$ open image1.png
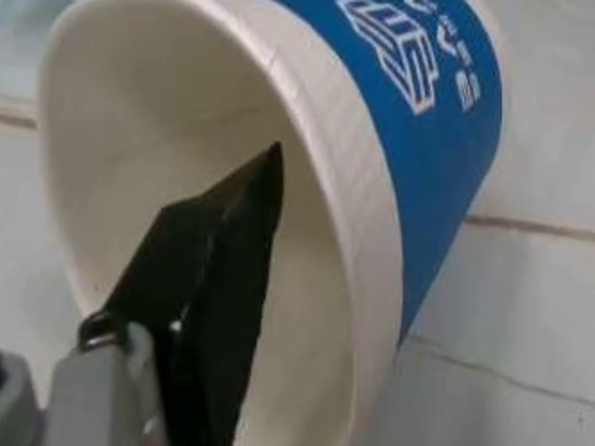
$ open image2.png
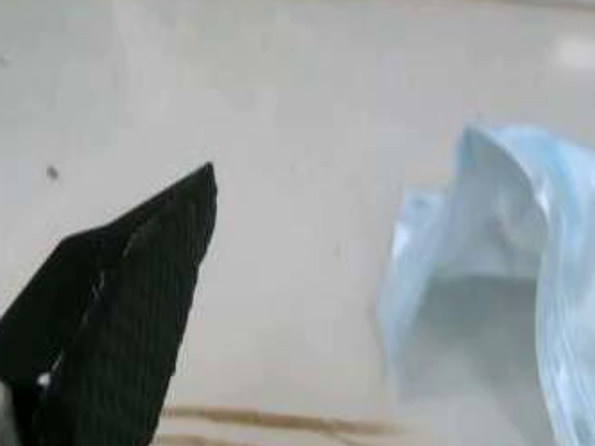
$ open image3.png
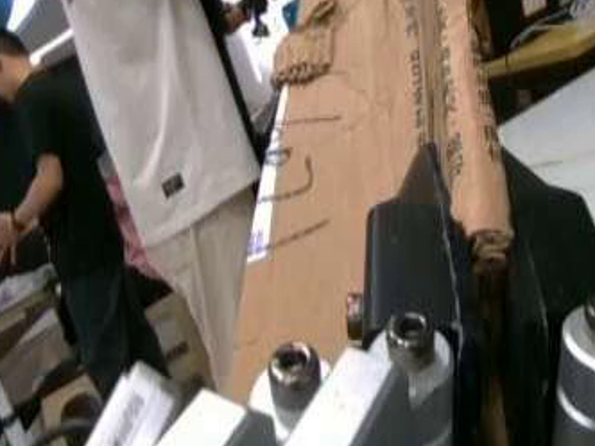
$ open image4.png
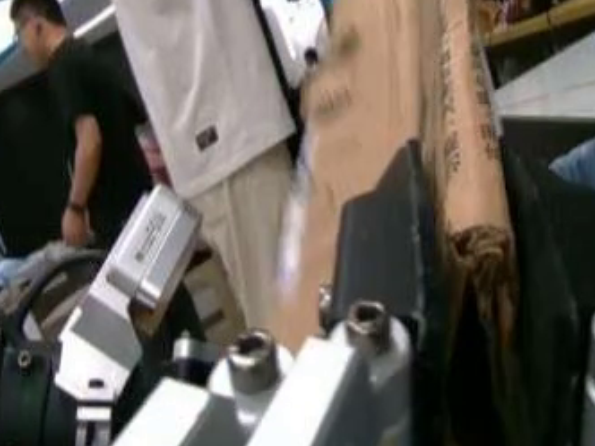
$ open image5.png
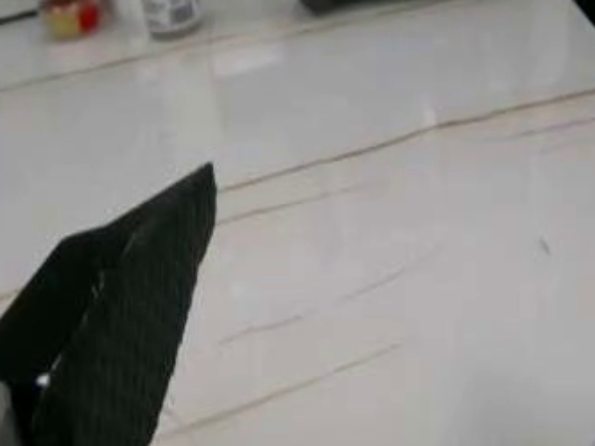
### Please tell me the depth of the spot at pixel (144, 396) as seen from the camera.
0.097 metres

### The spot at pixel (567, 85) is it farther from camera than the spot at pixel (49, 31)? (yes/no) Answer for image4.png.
no

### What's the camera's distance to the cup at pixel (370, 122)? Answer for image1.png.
0.113 metres

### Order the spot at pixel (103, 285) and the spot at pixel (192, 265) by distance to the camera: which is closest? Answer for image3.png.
the spot at pixel (192, 265)

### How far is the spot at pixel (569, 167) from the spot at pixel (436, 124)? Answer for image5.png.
0.098 metres

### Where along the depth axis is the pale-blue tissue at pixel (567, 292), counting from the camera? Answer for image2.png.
0.180 metres

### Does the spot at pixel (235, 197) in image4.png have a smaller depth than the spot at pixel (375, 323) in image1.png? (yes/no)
no

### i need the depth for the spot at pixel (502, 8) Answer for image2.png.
0.382 metres

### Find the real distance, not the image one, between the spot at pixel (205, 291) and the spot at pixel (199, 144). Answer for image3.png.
0.265 metres

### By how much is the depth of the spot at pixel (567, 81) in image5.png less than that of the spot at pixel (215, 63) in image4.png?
0.944 metres

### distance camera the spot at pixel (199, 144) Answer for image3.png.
1.407 metres

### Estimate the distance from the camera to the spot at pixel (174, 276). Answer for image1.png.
0.098 metres

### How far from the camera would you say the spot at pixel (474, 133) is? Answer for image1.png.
0.152 metres

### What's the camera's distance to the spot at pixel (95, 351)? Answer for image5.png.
0.084 metres

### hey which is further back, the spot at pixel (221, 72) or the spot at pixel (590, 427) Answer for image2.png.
the spot at pixel (221, 72)

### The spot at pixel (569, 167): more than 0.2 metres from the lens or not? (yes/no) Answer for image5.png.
yes

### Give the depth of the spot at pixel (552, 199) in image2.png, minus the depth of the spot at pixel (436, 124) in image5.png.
-0.231 metres

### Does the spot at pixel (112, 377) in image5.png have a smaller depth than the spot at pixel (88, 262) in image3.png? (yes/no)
yes

